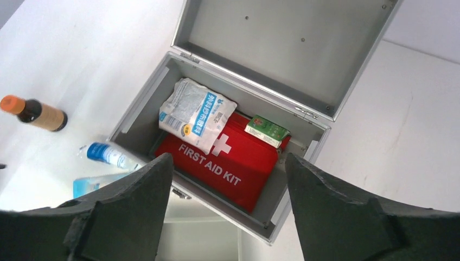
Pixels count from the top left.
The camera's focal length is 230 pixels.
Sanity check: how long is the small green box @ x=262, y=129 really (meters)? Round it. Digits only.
0.06
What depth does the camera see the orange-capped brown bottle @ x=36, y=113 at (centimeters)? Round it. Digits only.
40
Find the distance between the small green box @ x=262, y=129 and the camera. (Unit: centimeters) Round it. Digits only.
36
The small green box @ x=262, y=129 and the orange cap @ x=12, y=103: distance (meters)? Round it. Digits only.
0.40
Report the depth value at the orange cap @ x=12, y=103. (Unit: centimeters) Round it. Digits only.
37
